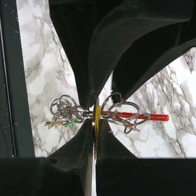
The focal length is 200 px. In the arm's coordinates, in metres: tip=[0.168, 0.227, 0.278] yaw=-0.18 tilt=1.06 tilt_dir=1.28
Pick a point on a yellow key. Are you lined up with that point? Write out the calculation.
Yellow key: at (97, 118)
Spot straight below the gripper: (75, 129)
Offset right in the image: about -0.003 m
Offset up in the image: about 0.003 m
Image right, in the arm's axes = (cos(yaw), sin(yaw)) = (cos(-0.18), sin(-0.18)) = (0.984, -0.179)
Image up, in the arm's axes = (-sin(yaw), cos(yaw)) = (0.179, 0.984)
Move = offset right * image right + offset up * image up = -0.003 * (0.984, -0.179) + 0.003 * (0.179, 0.984) = (-0.002, 0.003) m
Target = tip + move = (0.168, 0.227) + (-0.002, 0.003) = (0.166, 0.230) m
Length of the move = sqrt((-0.002)^2 + 0.003^2) = 0.004 m
Lined up (within 0.02 m)? 0.004 < 0.02, so yes
